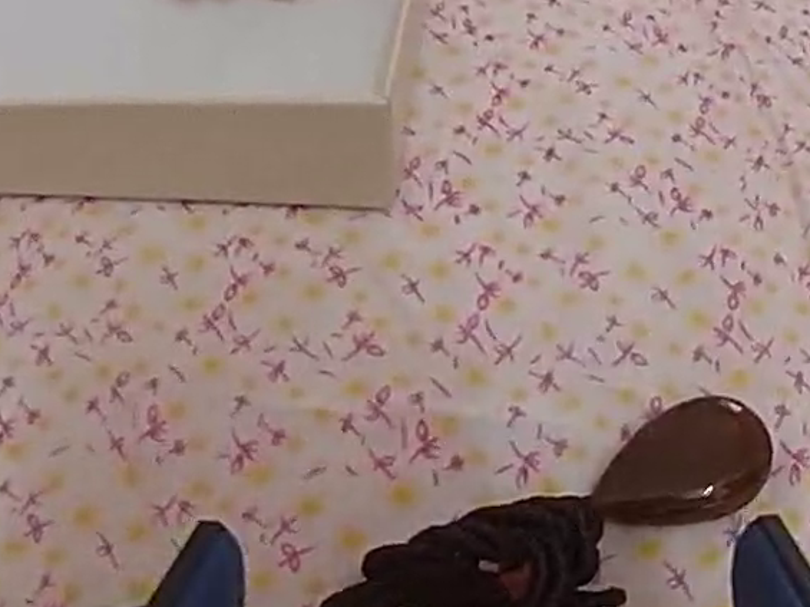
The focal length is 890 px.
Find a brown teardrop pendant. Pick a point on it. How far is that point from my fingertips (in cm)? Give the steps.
Where the fingertips would meet: pixel (491, 538), depth ≈ 12.9 cm
Brown teardrop pendant: pixel (698, 462), depth ≈ 16.6 cm
Forward = object depth - fingertip depth = 16.6 - 12.9 = 3.7 cm
Right of the fingertips ≈ 4.0 cm
Down from the fingertips ≈ -0.4 cm
Straight-line distance = √(forward² + right² + down²) = √(3.7² + 4.0² + (-0.4)²) = 5.5 cm
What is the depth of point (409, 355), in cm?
18.6
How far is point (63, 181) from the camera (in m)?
0.202
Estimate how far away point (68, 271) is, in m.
0.195
